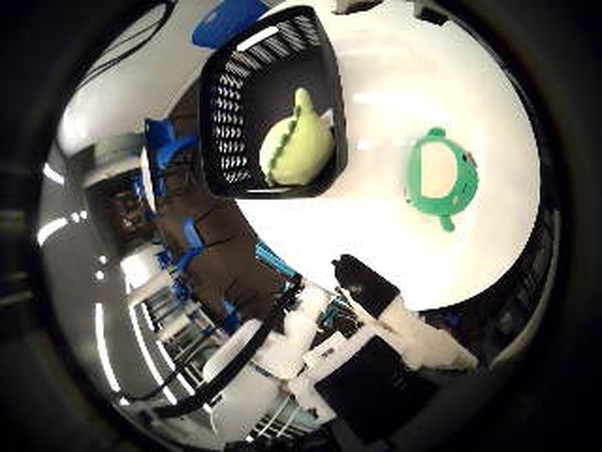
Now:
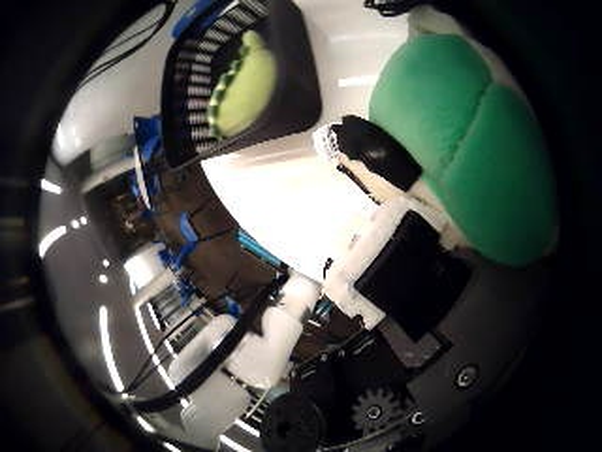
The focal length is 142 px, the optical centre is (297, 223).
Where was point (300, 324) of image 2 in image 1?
[315, 325]
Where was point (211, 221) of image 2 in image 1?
[215, 227]
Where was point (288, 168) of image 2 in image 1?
[315, 203]
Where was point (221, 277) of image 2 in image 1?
[220, 283]
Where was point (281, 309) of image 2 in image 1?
[300, 313]
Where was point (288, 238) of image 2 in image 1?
[308, 255]
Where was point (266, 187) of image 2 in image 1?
[293, 214]
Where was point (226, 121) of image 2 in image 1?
[281, 172]
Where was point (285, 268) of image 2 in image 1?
[298, 279]
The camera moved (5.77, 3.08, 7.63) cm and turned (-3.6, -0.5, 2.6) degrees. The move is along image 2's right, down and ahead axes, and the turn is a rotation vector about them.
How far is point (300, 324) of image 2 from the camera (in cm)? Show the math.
Same point in image 1: (315, 325)
Lens distortion: too large to triangulate
Depth by eye ≈ 26.5 cm
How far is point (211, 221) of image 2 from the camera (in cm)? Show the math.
Same point in image 1: (215, 227)
Lens distortion: too large to triangulate
Depth by eye ≈ 208.2 cm
